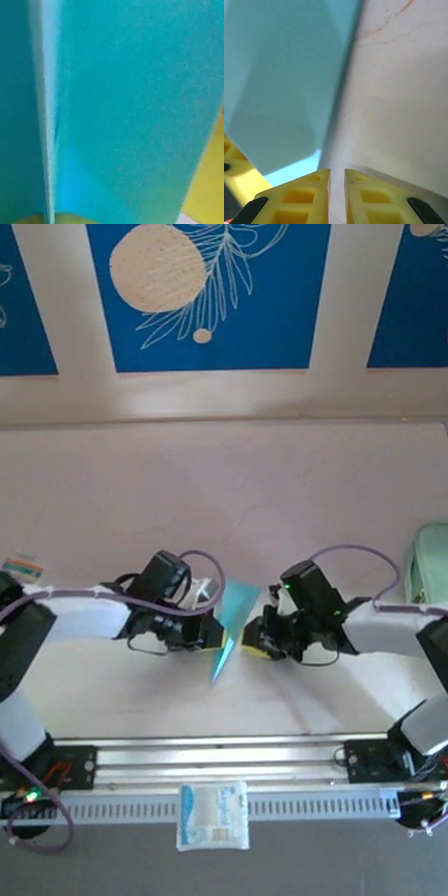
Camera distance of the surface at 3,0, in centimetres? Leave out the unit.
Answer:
7.7
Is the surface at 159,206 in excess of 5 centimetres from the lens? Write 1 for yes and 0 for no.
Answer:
1
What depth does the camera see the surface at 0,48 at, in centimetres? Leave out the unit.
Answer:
8.1
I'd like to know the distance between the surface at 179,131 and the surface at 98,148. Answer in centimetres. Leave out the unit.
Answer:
1.7
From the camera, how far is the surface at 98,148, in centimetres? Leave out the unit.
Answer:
9.4
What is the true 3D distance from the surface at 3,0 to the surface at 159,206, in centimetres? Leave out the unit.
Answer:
5.7
